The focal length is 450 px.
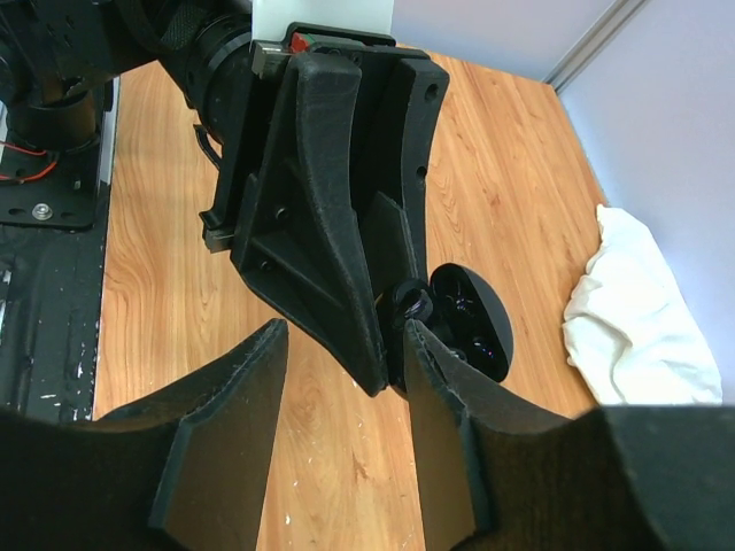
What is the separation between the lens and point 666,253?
26.42 inches

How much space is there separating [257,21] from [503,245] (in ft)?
1.617

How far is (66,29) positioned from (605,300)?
1.836ft

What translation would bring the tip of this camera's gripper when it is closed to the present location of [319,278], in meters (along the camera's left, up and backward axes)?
(0.011, 0.017, -0.027)

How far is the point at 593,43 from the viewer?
30.50 inches

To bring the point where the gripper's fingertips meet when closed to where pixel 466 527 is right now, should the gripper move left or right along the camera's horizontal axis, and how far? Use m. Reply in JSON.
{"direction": "right", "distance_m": 0.023}

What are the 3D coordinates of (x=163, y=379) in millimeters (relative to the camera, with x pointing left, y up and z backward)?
(159, -85, -353)

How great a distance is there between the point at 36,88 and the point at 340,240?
284 mm

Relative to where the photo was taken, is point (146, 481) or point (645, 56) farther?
point (645, 56)

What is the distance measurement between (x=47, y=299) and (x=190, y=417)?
0.349 metres

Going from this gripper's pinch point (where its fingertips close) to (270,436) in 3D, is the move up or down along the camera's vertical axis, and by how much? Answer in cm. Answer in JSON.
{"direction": "down", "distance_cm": 2.6}

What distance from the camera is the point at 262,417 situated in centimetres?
11.3

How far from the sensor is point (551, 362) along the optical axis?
525 millimetres

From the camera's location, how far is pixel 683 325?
1.735ft

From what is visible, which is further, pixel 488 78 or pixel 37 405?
pixel 488 78

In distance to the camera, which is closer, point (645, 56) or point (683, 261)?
point (683, 261)

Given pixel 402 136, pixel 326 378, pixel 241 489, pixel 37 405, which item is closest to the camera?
pixel 241 489

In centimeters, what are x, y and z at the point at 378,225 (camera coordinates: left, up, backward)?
(-0.6, 2.0, -18.8)

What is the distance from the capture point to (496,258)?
567mm

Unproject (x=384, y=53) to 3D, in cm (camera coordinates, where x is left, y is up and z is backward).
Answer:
(-0.7, 7.8, -15.9)

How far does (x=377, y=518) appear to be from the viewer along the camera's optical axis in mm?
370

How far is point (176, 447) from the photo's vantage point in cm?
6.2

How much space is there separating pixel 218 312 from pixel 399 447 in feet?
0.665

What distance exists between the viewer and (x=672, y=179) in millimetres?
664

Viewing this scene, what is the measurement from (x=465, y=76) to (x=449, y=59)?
4.1 cm

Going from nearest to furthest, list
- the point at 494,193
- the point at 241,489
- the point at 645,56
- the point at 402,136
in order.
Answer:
the point at 241,489
the point at 402,136
the point at 494,193
the point at 645,56

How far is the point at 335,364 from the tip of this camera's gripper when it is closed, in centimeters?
27.6
